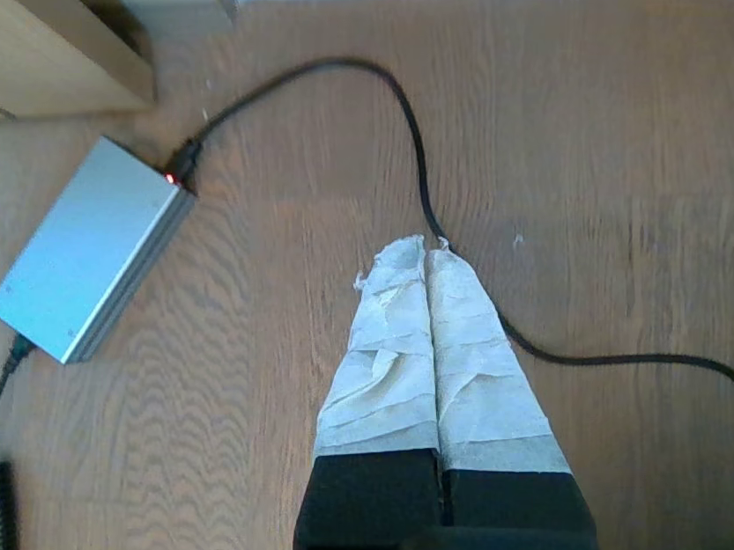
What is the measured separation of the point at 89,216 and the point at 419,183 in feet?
1.147

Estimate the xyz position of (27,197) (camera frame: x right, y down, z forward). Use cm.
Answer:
(-39.4, -9.0, 66.0)

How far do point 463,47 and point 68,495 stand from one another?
2.187ft

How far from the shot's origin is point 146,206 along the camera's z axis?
1.925 feet

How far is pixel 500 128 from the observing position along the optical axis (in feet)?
2.055

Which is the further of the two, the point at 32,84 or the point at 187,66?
the point at 187,66

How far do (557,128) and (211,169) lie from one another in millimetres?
383

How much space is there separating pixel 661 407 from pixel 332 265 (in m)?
0.379

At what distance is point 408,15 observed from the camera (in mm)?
640

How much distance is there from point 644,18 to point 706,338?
351mm

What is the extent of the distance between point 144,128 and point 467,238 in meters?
0.384

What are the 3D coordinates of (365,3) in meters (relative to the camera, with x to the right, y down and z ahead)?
(-0.002, -0.304, 0.644)

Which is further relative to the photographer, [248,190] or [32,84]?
[248,190]

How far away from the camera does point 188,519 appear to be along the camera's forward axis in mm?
621

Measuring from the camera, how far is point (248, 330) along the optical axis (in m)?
0.629

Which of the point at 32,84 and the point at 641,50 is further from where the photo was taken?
the point at 641,50

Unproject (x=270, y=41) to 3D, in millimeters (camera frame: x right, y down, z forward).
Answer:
(-109, -263, 648)

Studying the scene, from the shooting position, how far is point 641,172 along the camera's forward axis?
0.614 meters

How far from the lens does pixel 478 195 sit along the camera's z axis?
0.623 m

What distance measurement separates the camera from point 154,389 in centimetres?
63.1

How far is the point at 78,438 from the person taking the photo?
634 mm
